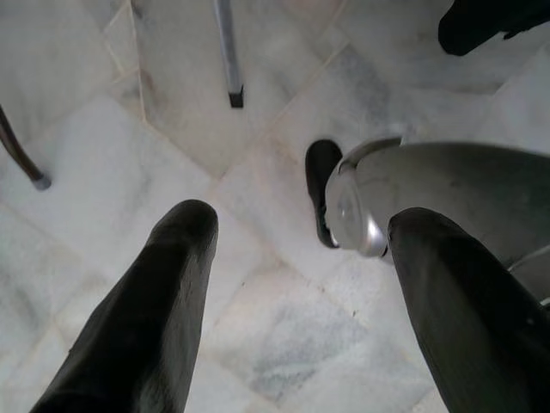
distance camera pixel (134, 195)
Approximately 24.7 inches
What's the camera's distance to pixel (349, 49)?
Approximately 23.0 inches
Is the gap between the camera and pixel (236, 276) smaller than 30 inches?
Yes
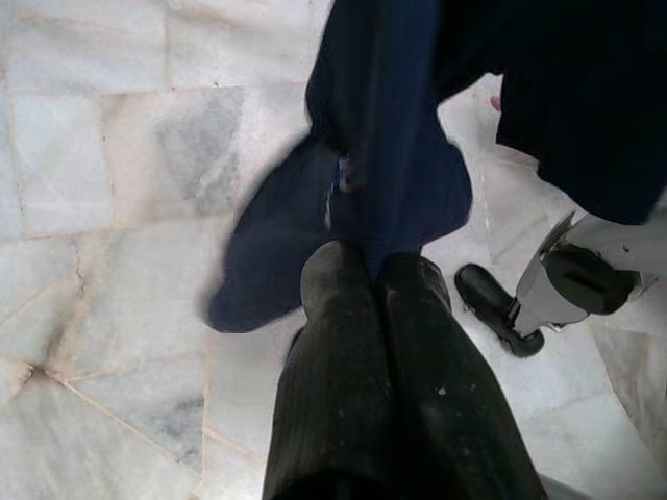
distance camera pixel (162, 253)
Approximately 28.0 inches
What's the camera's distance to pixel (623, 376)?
Approximately 30.6 inches
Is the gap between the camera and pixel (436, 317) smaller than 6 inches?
Yes
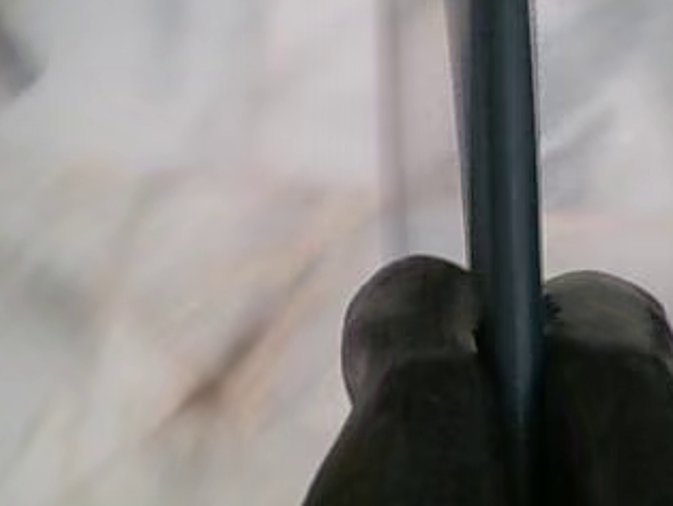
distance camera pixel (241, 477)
Approximately 31.5 inches
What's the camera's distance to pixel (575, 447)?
Approximately 2.5 inches
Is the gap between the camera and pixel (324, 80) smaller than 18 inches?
No
